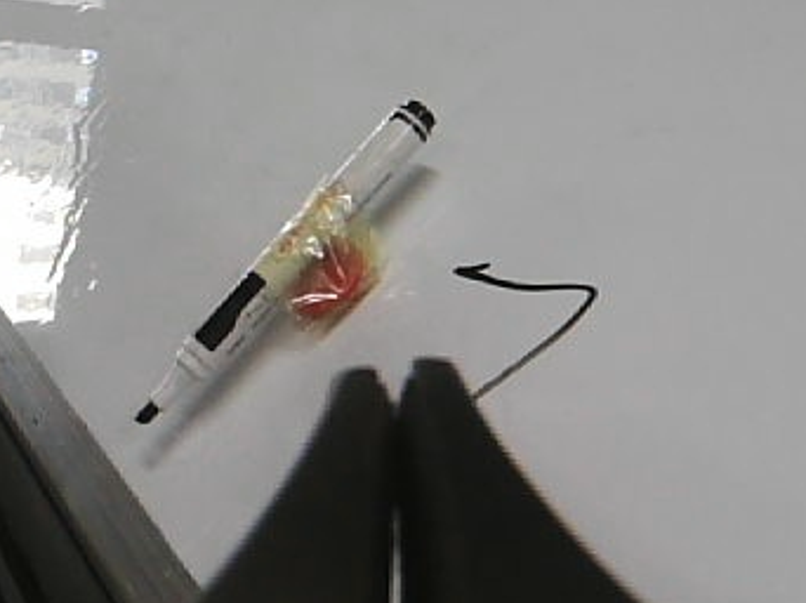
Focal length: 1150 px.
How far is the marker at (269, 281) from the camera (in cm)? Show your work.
True size ≈ 14.1 cm
Edge pixels: (144, 423), (423, 107)
Apparent size = √((423 - 144)² + (423 - 107)²) = 422 px
Depth = focal length × true size / apparent size = 1150 × 14.1 / 422 = 38.4 cm
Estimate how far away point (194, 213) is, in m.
0.478
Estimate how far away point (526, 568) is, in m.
0.076
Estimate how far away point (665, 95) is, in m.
0.379
